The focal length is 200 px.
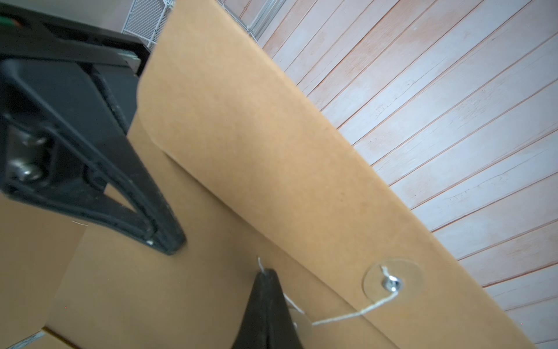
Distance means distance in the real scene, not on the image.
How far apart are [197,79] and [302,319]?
113mm

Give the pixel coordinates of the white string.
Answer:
(341, 318)

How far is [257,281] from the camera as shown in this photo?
0.279ft

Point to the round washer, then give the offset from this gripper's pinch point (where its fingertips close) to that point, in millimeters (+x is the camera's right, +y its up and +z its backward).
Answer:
(392, 282), offset (55, 5, 9)

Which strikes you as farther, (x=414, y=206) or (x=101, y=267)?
(x=414, y=206)

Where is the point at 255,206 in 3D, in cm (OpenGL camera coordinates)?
(-0.5, -1.3, -7.7)

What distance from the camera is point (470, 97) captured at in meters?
0.464

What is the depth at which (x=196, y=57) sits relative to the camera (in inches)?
2.32

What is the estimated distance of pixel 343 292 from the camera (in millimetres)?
90

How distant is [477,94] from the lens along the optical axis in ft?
1.503

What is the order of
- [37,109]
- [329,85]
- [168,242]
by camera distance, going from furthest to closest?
[329,85] > [168,242] > [37,109]

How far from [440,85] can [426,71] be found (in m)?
0.049

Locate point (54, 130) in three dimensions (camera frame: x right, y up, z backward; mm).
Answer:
(-75, 14, -69)

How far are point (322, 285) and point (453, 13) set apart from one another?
69.1 centimetres

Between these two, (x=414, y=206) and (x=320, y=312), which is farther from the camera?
(x=414, y=206)

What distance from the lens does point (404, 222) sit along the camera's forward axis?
0.244ft

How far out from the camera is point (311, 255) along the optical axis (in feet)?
0.268

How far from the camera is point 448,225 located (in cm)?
48.9

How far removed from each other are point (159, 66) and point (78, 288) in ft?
0.436
